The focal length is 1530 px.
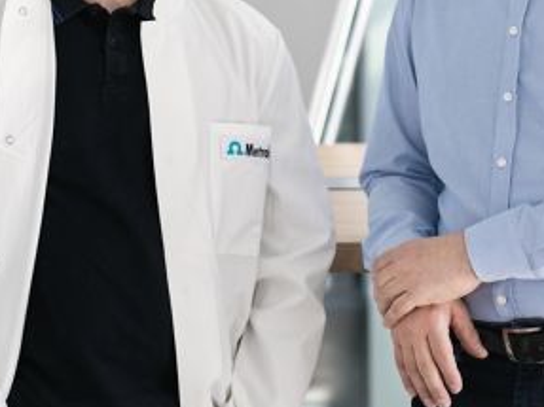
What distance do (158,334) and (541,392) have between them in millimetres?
465

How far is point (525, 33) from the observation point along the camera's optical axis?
183 centimetres

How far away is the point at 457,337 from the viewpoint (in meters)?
1.87

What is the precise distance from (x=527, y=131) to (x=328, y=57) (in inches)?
74.7

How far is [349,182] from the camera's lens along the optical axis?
263 centimetres

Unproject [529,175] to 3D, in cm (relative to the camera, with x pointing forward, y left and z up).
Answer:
(181, -31, 3)

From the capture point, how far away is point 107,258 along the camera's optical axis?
186cm

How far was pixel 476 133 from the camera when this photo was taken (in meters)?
1.86

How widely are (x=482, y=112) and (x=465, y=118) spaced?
0.08 feet

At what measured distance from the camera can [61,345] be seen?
187 centimetres

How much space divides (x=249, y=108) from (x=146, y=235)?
0.22 meters

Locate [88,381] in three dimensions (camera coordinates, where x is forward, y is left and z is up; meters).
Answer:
(1.87, 0.22, -0.21)

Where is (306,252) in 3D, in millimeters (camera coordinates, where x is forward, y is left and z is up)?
(1968, -44, -63)

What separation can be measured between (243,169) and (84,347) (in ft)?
0.97

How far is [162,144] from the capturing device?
186 cm

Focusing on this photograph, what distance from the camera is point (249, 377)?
1931 mm

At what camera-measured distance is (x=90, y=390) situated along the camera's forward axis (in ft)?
6.14

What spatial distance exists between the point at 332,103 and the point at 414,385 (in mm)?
2306
